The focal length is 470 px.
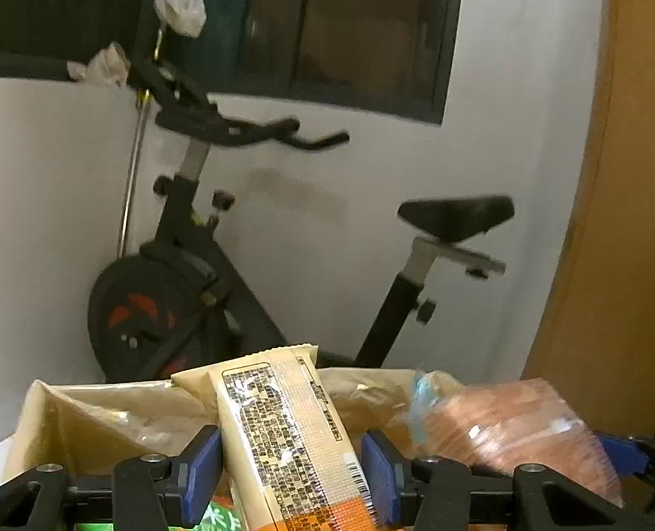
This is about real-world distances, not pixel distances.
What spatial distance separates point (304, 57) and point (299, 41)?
5.2 cm

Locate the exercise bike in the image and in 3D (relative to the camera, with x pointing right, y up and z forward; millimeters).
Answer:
(197, 289), at (-273, -47, 961)

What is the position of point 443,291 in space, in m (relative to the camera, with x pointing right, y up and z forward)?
(0.282, -0.058, 1.115)

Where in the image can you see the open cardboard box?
(45,427)

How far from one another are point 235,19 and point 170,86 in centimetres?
45.0

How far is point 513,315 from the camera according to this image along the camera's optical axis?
1082 mm

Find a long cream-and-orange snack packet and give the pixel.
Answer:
[294, 453]

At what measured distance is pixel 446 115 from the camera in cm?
106.0

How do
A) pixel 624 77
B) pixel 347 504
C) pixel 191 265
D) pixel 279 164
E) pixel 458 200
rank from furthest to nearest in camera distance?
pixel 279 164 → pixel 191 265 → pixel 458 200 → pixel 624 77 → pixel 347 504

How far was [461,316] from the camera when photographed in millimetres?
1114

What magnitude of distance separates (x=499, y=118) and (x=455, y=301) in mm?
461

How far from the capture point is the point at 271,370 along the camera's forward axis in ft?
0.492

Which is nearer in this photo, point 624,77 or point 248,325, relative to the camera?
point 624,77

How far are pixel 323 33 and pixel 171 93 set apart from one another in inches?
19.61

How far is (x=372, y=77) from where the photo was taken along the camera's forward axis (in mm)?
1123

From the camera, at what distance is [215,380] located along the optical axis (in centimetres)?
14.4

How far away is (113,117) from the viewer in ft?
3.468

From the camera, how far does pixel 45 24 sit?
87.7 cm

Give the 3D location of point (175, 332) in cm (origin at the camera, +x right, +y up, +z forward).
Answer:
(-33.2, -14.3, 98.1)

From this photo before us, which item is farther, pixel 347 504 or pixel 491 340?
pixel 491 340
